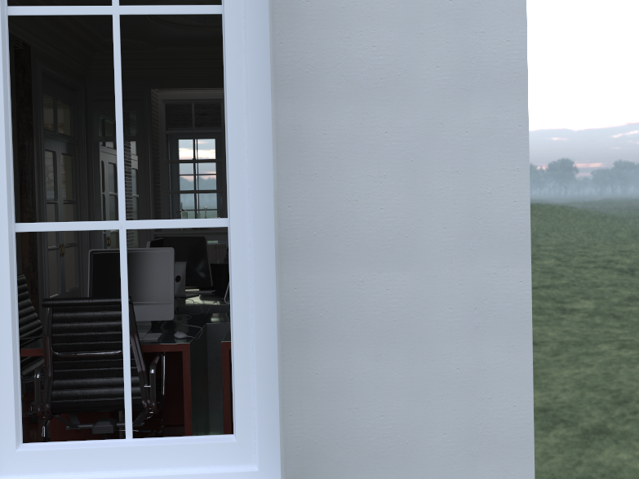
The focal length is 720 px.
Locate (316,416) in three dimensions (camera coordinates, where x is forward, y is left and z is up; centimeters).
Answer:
(201, 1, -49)

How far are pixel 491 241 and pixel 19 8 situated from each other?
138 centimetres

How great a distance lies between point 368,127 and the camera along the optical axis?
1974mm

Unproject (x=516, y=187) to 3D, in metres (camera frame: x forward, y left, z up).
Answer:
(1.99, -0.55, 0.15)

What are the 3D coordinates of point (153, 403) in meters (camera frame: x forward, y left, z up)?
(3.67, 0.83, -0.82)

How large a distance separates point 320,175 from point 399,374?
593mm

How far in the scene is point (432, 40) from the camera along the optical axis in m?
1.96

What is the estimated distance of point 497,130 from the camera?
1.98 metres

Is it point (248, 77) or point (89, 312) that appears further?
point (89, 312)

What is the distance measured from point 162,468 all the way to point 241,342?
38cm

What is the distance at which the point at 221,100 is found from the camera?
7.75 meters

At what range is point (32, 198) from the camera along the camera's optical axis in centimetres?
592

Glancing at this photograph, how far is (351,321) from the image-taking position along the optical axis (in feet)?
6.55

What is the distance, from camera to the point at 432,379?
2.01 m

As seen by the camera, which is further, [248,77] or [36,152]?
[36,152]

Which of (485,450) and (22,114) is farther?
(22,114)

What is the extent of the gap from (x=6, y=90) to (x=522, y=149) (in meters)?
1.36

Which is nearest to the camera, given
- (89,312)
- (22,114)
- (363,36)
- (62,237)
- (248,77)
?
(248,77)

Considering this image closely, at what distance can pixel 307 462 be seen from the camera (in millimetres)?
2013

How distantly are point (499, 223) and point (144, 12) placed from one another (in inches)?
43.1

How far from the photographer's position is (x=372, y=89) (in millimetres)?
1968

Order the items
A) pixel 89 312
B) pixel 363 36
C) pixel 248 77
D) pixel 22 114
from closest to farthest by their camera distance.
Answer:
pixel 248 77
pixel 363 36
pixel 89 312
pixel 22 114

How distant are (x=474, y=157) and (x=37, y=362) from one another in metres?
3.81
